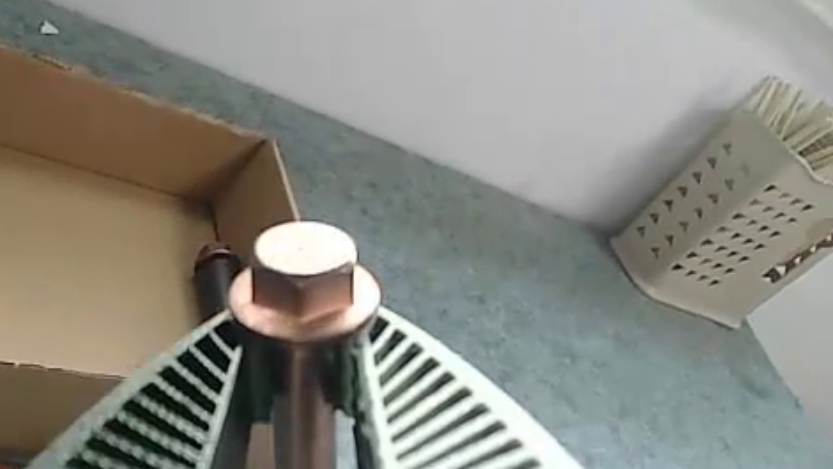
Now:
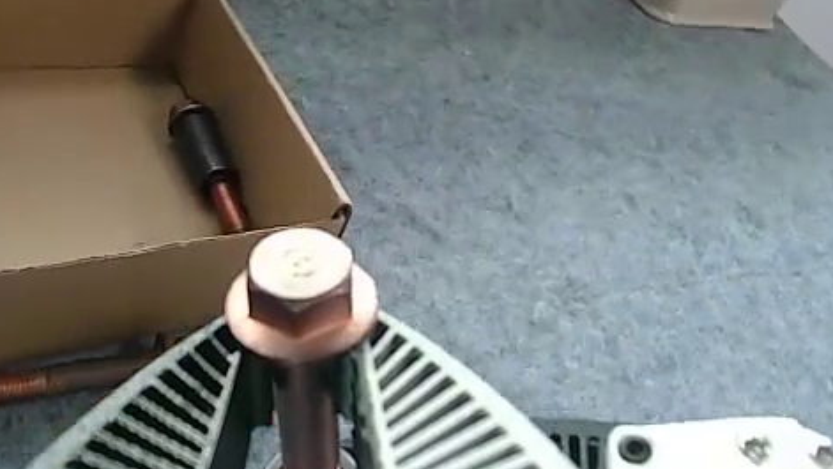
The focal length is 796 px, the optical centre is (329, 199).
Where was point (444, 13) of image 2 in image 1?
[457, 228]
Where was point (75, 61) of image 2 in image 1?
[129, 174]
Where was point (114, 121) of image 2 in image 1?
[147, 240]
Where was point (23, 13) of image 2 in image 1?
[103, 122]
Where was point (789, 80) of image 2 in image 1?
[746, 384]
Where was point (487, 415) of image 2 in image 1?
on the gripper
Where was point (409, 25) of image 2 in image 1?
[424, 230]
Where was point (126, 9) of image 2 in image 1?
[192, 145]
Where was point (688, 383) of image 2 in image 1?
out of view
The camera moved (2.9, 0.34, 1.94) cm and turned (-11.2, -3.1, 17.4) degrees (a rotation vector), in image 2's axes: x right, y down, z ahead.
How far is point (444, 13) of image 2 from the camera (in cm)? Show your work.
Same point in image 1: (457, 228)
Lens distortion: small
Corrected for the turn = (457, 228) rotated by (11.2, 3.1, -17.4) degrees = (483, 25)
Disparity in x = 483 − 444 = 39 px
Pixels from centre = 483 − 329 = 154 px
Depth = (focal length × move right − pixels from centre × move ahead) ÷ disparity = (796 × 2.9 − 154 × 1.94) ÷ 39 = (2308.4 − 298.76) ÷ 39 = 2009.64 ÷ 39 = 51.5 cm
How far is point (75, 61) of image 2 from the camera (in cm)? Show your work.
Same point in image 1: (129, 174)
Lens distortion: small
Corrected for the turn = (129, 174) rotated by (11.2, 3.1, -17.4) degrees = (149, 75)
Disparity in x = 149 − 75 = 74 px
Pixels from centre = 149 − 329 = -180 px
Depth = (focal length × move right − pixels from centre × move ahead) ÷ disparity = (796 × 2.9 − (-180) × 1.94) ÷ 74 = (2308.4 − (-349.2)) ÷ 74 = 2657.6 ÷ 74 = 35.9 cm
